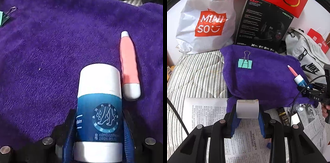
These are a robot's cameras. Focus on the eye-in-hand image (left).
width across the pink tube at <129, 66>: 16 millimeters.
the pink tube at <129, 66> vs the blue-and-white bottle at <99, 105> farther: The pink tube.
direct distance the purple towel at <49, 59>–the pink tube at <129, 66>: 89 millimeters.
